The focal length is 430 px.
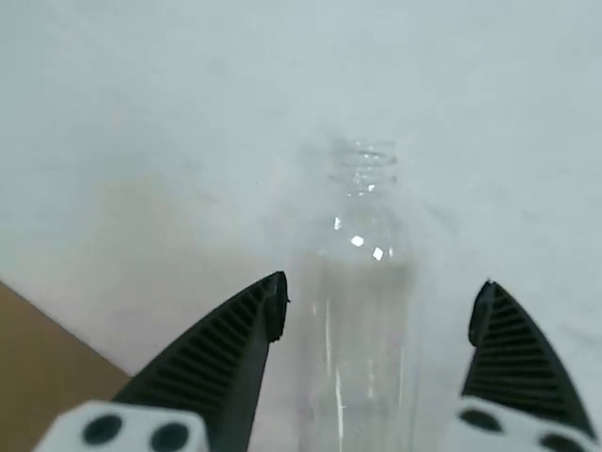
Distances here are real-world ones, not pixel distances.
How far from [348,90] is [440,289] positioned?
0.078 metres

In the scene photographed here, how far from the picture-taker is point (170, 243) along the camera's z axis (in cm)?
17.5

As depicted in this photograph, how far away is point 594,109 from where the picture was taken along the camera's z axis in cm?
13.0

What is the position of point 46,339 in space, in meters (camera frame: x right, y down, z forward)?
(-0.108, 0.051, 0.186)

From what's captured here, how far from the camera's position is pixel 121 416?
7.6 cm

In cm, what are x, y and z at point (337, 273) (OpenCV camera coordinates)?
(1.6, 2.0, 16.4)

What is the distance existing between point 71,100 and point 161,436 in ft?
0.459

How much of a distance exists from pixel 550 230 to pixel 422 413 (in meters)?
0.087

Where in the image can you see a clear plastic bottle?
[363, 274]

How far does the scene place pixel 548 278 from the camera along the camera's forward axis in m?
0.148

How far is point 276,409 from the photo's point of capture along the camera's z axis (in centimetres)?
18.9

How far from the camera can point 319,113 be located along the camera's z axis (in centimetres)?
14.8

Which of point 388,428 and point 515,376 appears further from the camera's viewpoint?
point 388,428

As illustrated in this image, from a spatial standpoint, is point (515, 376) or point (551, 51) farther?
point (551, 51)

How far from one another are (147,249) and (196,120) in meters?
0.059

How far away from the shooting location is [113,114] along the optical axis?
16.3cm

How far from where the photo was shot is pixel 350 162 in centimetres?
15.0
